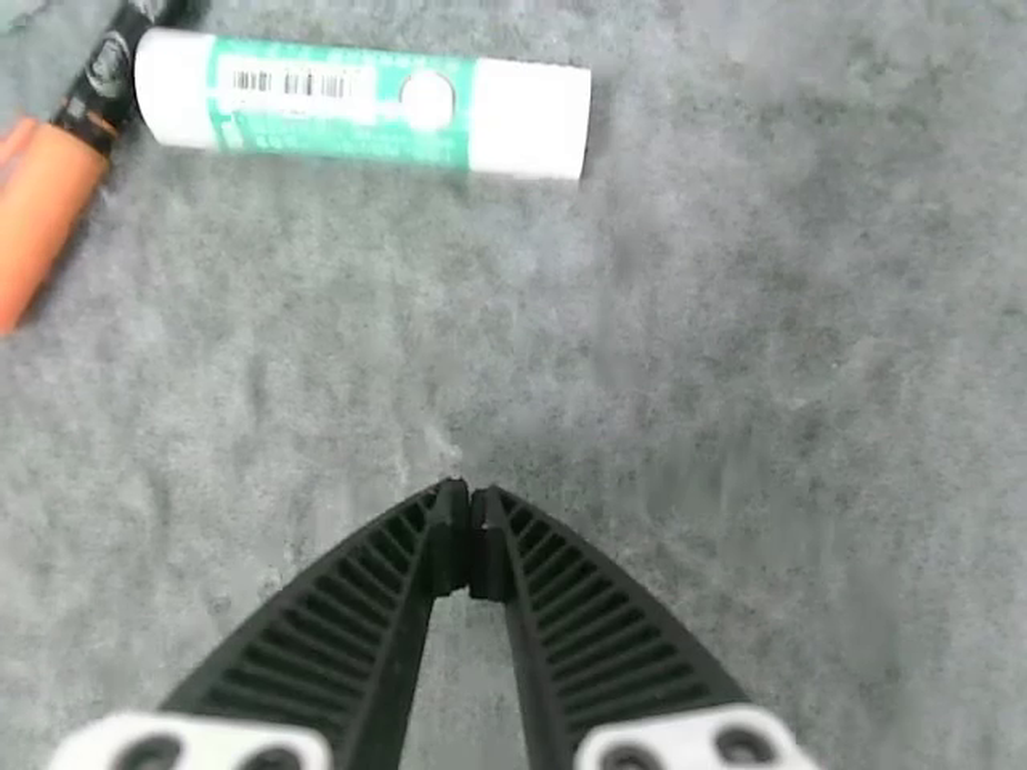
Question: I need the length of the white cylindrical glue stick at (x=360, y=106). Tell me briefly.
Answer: Physically, the white cylindrical glue stick at (x=360, y=106) is about 7.9 cm in length.

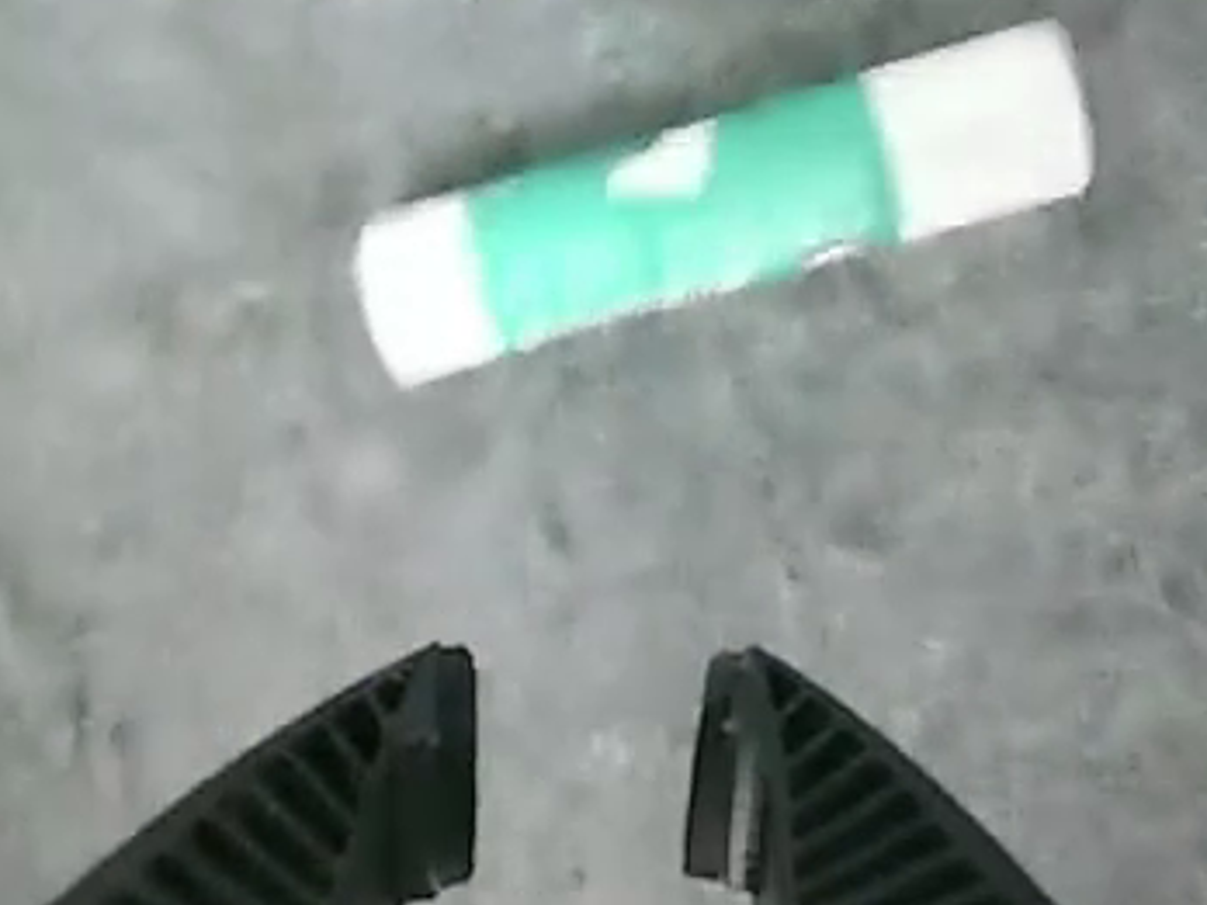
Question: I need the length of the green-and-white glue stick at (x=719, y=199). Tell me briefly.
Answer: Physically, the green-and-white glue stick at (x=719, y=199) is about 8.4 cm in length.

